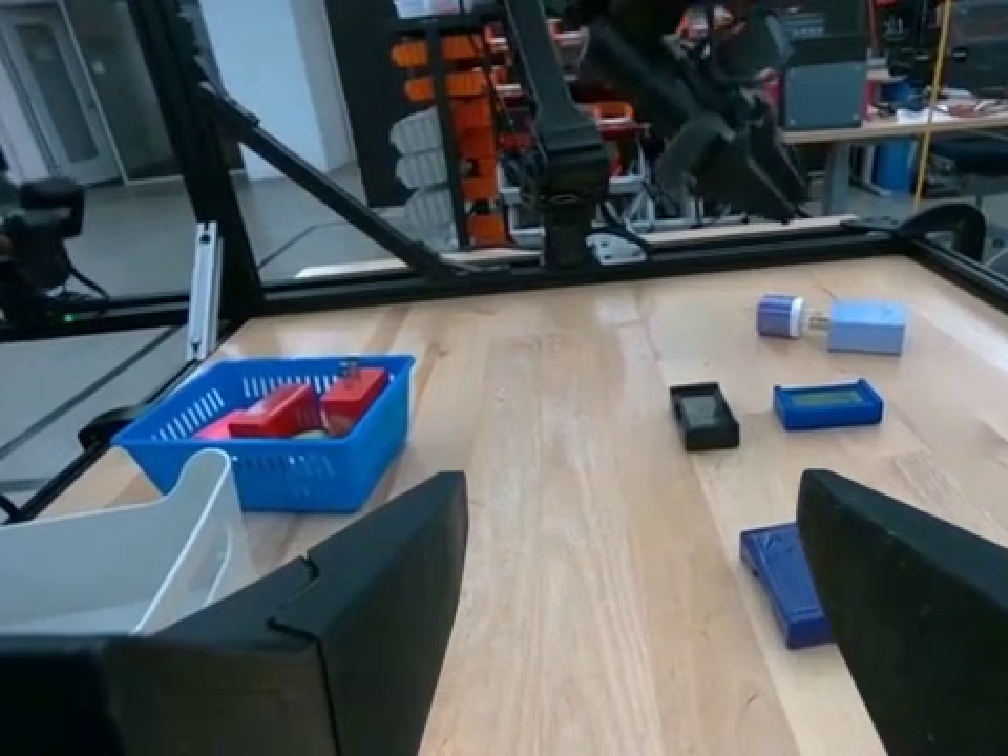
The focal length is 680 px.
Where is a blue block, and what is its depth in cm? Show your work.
Pixel: (769, 544)
Edges: (764, 527), (803, 647)
Size in the image = sqrt((803 - 764)^2 + (647 - 527)^2) = 126 px
Actual size: about 5.8 cm
Depth = focal length * actual size / size in the image = 680 * 5.8 / 126 = 31.3 cm
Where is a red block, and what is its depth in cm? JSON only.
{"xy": [345, 402], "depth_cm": 40.0}
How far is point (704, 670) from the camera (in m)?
0.276
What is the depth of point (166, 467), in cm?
39.0
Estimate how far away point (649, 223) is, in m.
2.302
